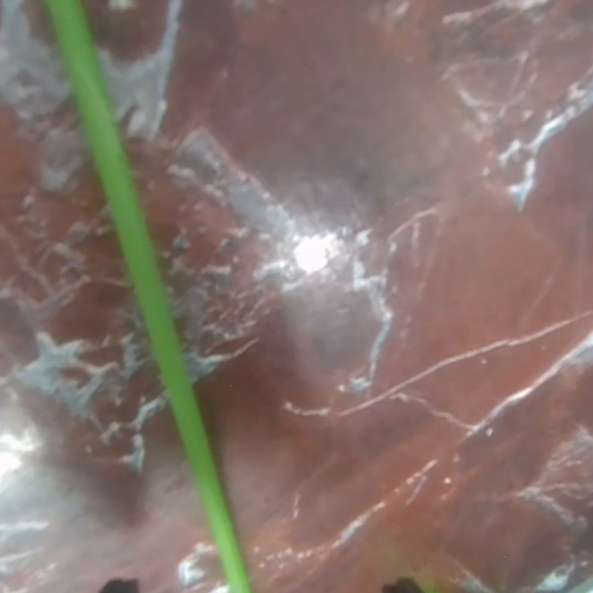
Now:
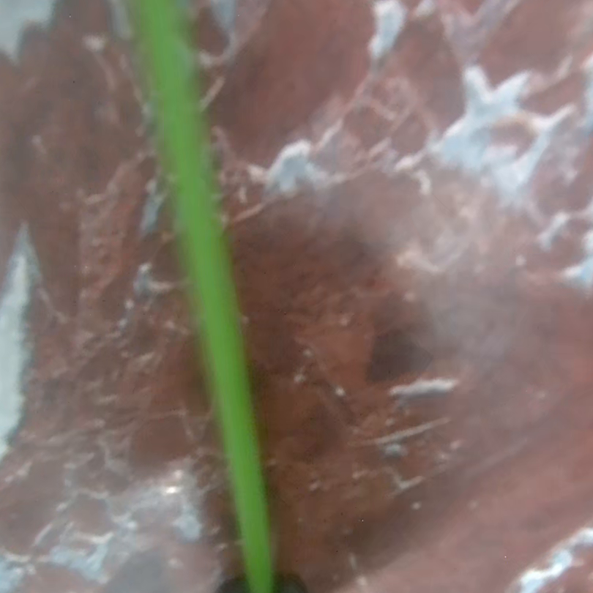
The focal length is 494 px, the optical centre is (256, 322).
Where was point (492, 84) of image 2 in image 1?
[57, 342]
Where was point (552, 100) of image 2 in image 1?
[101, 357]
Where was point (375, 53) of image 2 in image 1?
out of view
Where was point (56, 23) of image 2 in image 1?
out of view
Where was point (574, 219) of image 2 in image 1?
[124, 427]
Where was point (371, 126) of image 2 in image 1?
out of view
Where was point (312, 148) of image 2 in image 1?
out of view
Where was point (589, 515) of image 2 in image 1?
out of view
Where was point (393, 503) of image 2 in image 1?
out of view
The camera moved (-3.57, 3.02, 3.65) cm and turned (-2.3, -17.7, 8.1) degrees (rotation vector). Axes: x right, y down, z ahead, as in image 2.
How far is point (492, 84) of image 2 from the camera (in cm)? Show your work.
Match in image 1: (57, 342)
Lens distortion: small, but non-square pixels can throw off triangulation
Depth by eye ≈ 6.1 cm
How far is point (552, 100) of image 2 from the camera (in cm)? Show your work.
Match in image 1: (101, 357)
Lens distortion: small, but non-square pixels can throw off triangulation
Depth by eye ≈ 6.1 cm
